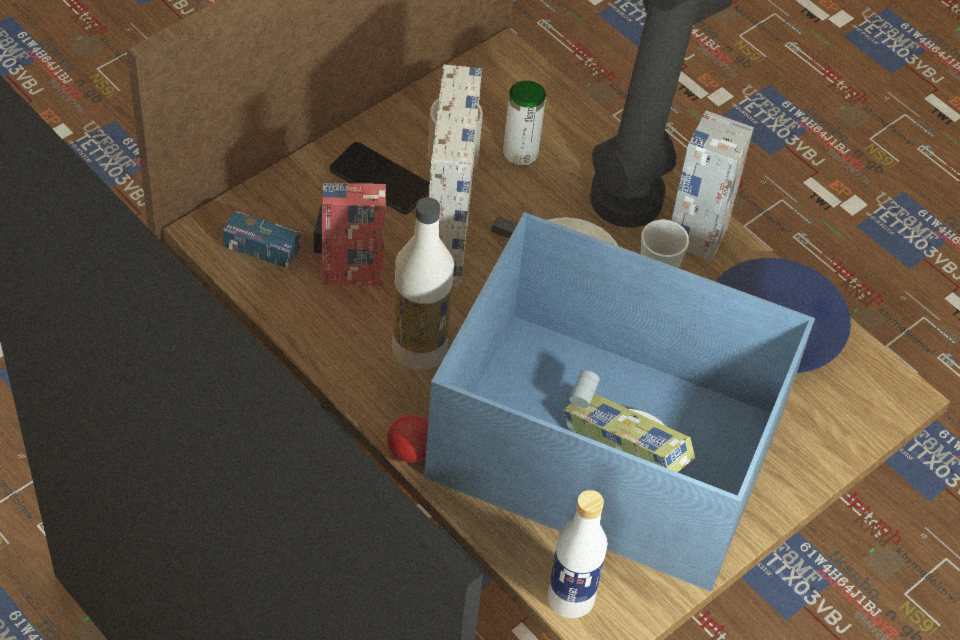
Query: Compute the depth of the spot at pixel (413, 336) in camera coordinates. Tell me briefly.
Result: Roughly 2.56 m from the viewpoint.
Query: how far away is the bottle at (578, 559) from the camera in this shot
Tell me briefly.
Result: It's roughly 2.30 m from the lens.
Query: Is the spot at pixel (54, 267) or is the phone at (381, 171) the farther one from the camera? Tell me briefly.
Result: I think the phone at (381, 171).
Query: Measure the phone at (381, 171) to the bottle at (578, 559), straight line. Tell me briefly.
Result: I get 0.77 m.
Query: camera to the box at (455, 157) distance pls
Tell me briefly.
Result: It's 2.51 m away.
